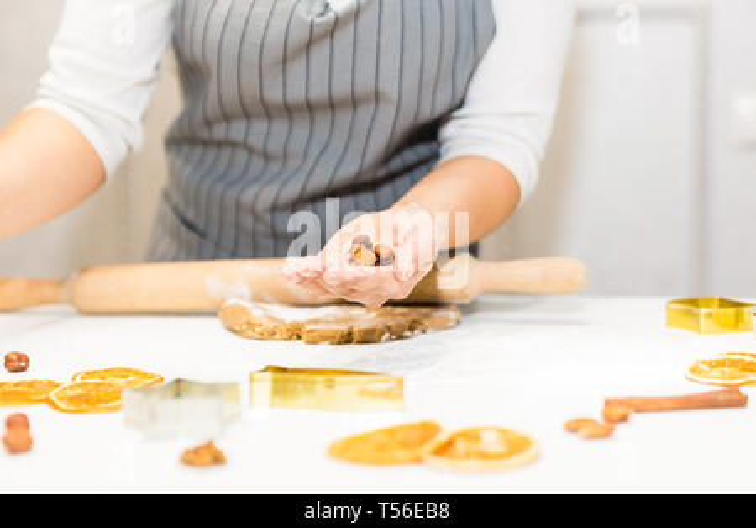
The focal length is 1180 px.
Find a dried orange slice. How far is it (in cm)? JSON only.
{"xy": [481, 449], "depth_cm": 68.7}
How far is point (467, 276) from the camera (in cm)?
109.1
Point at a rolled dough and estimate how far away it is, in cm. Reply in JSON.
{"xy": [335, 322], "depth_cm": 101.6}
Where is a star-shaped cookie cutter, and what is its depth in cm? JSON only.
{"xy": [326, 389], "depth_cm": 76.0}
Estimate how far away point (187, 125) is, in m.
1.295
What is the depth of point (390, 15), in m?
1.129
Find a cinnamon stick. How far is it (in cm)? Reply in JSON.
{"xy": [684, 401], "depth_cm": 75.9}
